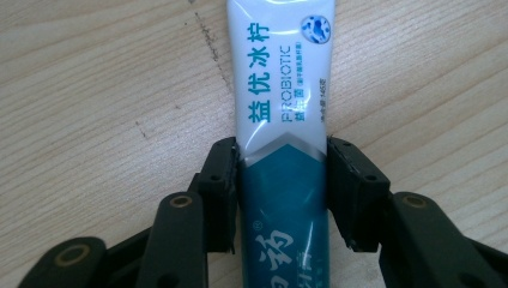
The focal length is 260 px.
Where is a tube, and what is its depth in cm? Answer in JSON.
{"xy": [280, 29], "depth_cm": 8.4}
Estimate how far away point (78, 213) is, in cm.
11.3
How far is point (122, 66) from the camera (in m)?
0.11
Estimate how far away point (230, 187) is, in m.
0.07
